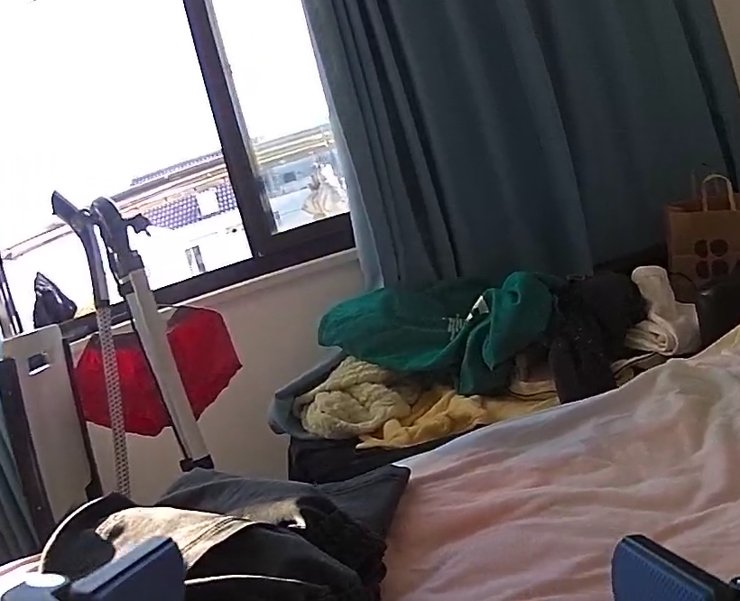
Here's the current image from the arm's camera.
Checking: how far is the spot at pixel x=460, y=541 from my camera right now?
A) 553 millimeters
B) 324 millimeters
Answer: A)
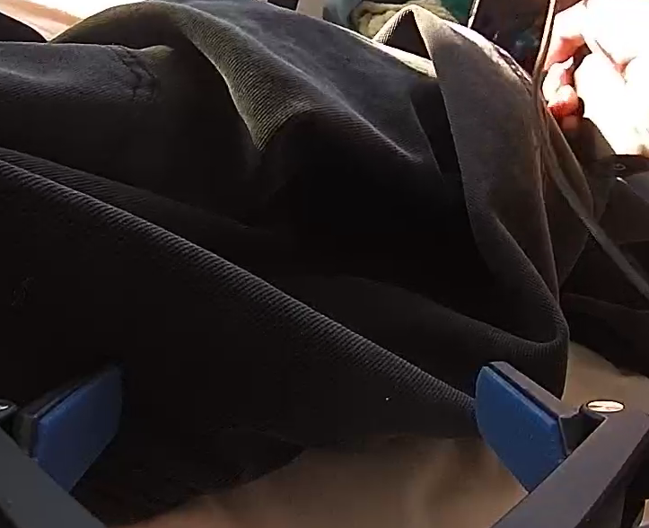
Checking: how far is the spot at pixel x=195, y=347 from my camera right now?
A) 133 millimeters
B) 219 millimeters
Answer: A)
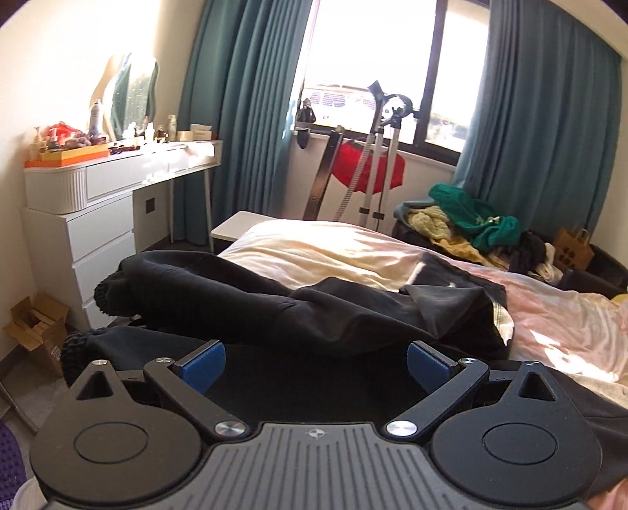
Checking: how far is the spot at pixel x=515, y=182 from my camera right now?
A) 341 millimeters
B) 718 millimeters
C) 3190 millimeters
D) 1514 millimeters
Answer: D)
